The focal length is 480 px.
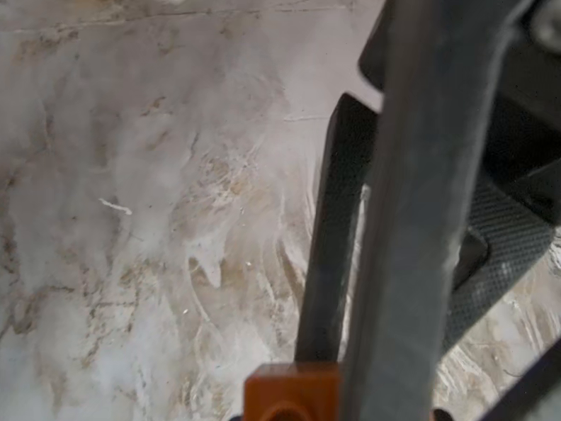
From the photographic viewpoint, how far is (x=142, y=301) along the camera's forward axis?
0.27m

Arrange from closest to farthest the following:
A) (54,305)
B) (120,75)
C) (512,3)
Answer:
(512,3) < (54,305) < (120,75)

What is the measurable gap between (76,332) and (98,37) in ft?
0.50

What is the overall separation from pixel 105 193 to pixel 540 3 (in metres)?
0.26

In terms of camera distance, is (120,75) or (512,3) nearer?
(512,3)

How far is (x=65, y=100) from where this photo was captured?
27.7 cm

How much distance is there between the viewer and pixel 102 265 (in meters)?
0.27

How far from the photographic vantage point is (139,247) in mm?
271

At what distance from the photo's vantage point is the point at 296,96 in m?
0.30

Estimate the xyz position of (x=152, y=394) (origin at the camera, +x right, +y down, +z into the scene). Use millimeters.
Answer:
(-62, 86, 262)

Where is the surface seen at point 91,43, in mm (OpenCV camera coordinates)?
(-107, -91, 284)

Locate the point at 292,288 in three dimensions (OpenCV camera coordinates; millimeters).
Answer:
(9, 41, 280)

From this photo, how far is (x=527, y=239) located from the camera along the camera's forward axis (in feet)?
0.39

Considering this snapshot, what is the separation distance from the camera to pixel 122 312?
0.871 ft

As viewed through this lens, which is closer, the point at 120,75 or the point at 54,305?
the point at 54,305

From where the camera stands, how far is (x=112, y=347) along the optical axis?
262mm

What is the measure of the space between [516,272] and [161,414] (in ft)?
0.66

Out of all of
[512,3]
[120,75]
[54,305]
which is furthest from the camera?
[120,75]

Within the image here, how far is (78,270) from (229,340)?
8.5 centimetres

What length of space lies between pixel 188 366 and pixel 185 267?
0.05m

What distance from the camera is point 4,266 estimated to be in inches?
10.26

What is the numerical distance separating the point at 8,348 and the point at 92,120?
114 mm
